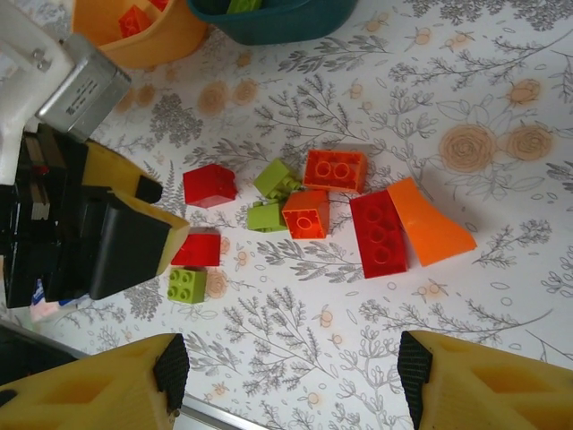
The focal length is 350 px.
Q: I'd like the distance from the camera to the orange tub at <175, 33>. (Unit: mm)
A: 364 millimeters
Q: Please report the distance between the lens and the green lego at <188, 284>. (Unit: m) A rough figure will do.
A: 0.34 meters
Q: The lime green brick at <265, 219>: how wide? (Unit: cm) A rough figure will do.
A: 2 centimeters
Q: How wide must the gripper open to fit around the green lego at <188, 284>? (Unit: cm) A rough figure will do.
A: 4 centimeters
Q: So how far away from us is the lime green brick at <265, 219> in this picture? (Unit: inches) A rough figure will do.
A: 12 inches
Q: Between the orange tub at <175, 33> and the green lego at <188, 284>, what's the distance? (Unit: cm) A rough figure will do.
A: 26 centimeters
